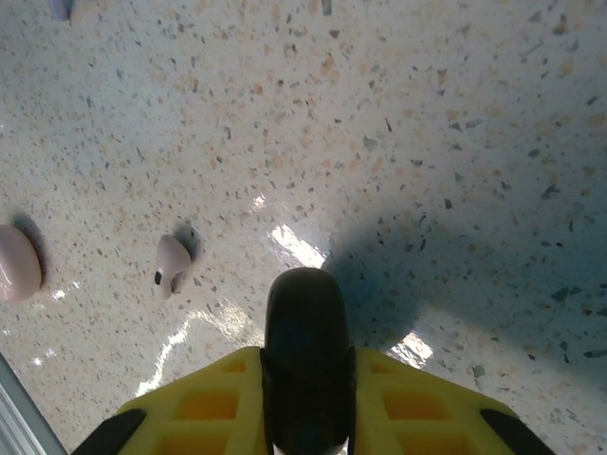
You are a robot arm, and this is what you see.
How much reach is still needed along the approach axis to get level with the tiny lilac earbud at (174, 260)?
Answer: 0.059 meters
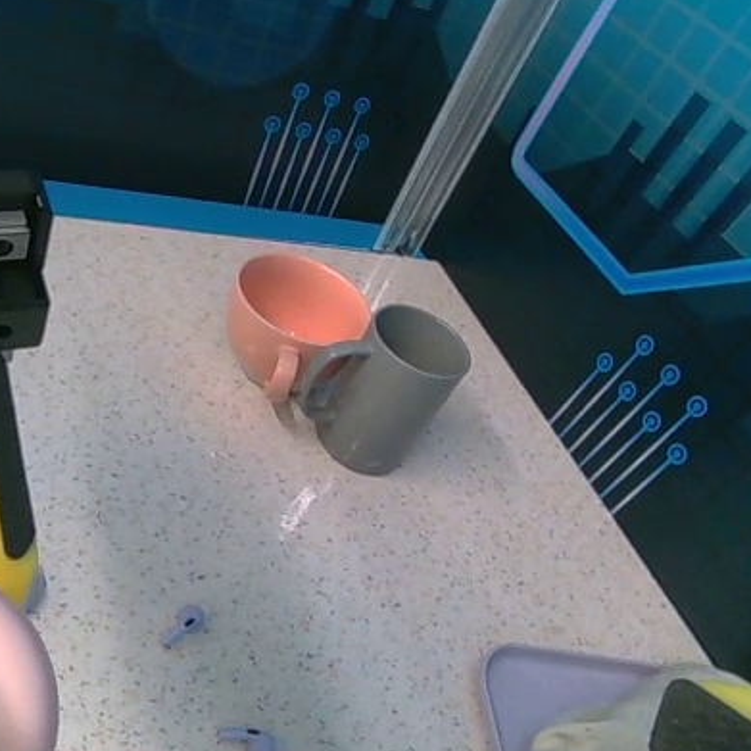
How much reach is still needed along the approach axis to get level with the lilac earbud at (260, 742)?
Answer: 0.232 meters
